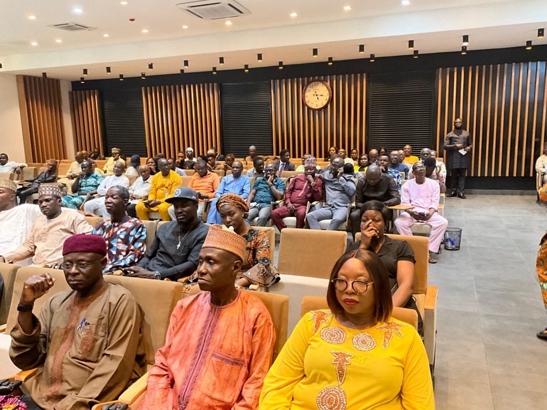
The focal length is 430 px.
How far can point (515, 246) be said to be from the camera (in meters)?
5.94

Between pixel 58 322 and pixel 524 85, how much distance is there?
35.3 ft

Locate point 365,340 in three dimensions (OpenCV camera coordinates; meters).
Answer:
(0.35, 0.52, 1.65)

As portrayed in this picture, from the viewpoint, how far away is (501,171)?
1030cm

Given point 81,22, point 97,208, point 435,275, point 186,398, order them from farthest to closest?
point 81,22, point 97,208, point 435,275, point 186,398

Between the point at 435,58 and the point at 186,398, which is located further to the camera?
the point at 435,58

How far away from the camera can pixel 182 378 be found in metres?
1.91

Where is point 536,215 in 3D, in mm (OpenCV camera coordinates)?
(4845, 186, 7883)

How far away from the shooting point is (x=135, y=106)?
1353 cm

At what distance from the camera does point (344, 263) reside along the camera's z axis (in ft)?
5.64

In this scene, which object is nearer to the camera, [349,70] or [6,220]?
[6,220]

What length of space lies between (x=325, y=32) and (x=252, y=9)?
5.90 ft

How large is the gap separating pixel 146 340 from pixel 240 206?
1.17 metres

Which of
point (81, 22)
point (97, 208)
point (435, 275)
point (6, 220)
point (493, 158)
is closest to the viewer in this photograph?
point (6, 220)

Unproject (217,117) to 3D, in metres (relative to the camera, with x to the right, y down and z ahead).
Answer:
(-1.65, -2.57, 12.61)

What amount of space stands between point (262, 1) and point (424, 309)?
6118 millimetres

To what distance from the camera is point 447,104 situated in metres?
10.4

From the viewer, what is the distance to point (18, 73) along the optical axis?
39.6 feet

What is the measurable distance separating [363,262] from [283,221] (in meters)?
4.43

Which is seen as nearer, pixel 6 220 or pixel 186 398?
pixel 186 398

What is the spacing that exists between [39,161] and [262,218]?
10062 mm

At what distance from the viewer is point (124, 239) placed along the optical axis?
3.52 metres

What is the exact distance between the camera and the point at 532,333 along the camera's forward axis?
3.42 m
